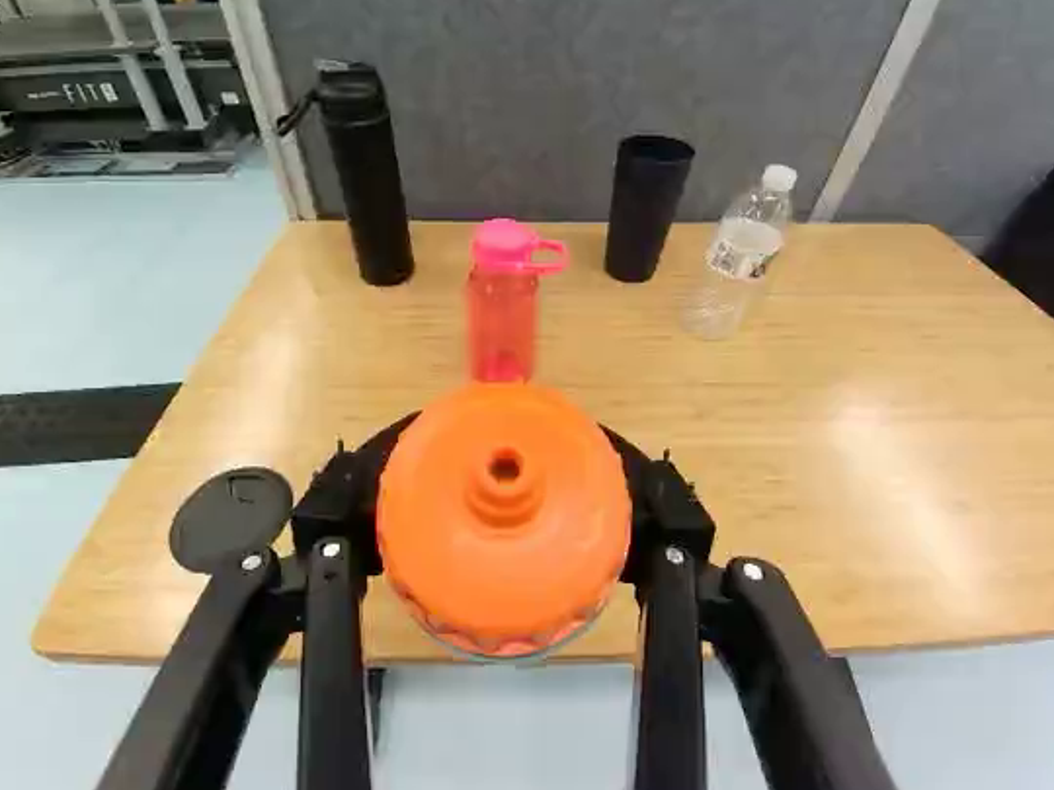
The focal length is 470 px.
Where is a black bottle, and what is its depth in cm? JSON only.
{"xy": [371, 188], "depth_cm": 53.8}
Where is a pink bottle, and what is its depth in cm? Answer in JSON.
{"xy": [502, 324], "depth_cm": 42.8}
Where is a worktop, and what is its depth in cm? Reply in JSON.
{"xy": [875, 414], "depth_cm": 47.8}
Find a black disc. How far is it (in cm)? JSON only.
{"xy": [233, 519], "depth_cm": 38.3}
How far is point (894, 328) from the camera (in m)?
0.579
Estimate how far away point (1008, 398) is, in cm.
49.6
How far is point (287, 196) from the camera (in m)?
0.718
